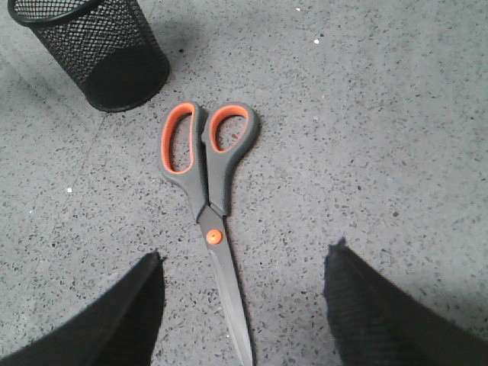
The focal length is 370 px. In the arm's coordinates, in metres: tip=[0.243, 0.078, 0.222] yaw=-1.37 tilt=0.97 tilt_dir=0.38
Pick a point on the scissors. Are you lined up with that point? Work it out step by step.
Scissors: at (206, 181)
Where the gripper would land if lowered straight down: (299, 339)
Offset right in the image ≈ -0.053 m
Offset up in the image ≈ 0.106 m
Image right, in the arm's axes = (cos(yaw), sin(yaw)) = (cos(-1.37), sin(-1.37)) = (0.199, -0.980)
Image up, in the arm's axes = (-sin(yaw), cos(yaw)) = (0.980, 0.199)
Move = offset right × image right + offset up × image up = -0.053 × (0.199, -0.980) + 0.106 × (0.980, 0.199) = (0.093, 0.073) m
Target = tip + move = (0.243, 0.078) + (0.093, 0.073) = (0.336, 0.151) m
Distance to move = √(0.093² + 0.073²) = 0.118 m
Lined up (within 0.02 m)? 0.118 ≥ 0.02, so no
